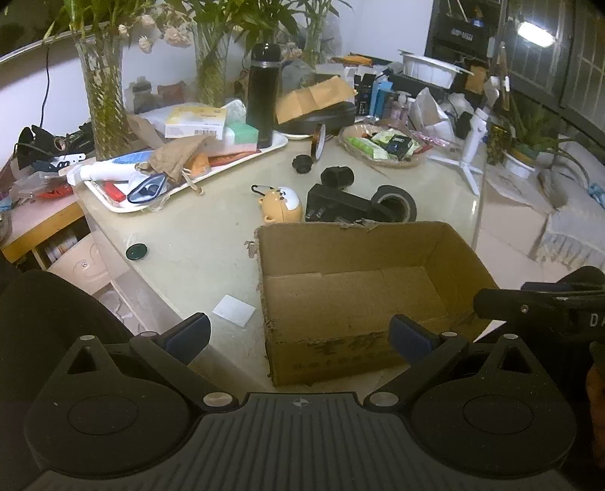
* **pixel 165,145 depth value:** 0.41 meters
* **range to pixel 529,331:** 0.11 meters
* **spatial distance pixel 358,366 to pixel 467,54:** 1.56 meters
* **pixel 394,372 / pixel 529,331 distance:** 0.16 meters
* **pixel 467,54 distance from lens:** 0.97 meters
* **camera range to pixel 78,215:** 0.56 meters
